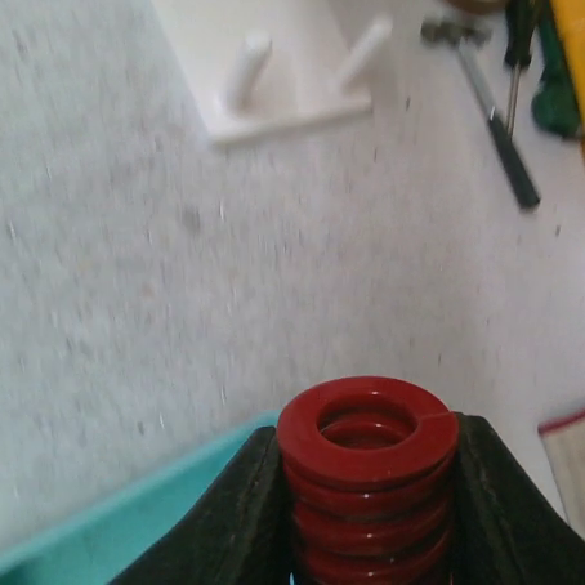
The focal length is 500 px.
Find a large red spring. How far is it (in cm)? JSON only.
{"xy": [367, 476], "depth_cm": 7.3}
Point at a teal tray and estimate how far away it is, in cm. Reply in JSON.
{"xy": [84, 552], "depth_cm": 22.0}
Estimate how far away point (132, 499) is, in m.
0.233
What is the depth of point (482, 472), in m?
0.069
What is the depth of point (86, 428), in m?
0.231
